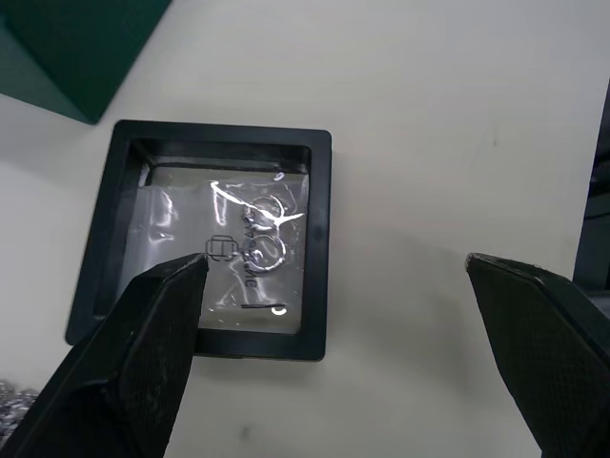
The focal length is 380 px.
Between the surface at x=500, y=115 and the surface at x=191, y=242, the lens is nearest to the surface at x=191, y=242.
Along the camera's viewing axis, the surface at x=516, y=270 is 8 centimeters out.
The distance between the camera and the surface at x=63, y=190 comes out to 11 centimeters.
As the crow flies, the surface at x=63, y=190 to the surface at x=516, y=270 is 13 centimeters.
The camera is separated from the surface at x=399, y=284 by 11 centimeters.
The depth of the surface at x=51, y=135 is 12 centimeters.
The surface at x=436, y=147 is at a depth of 12 centimeters.
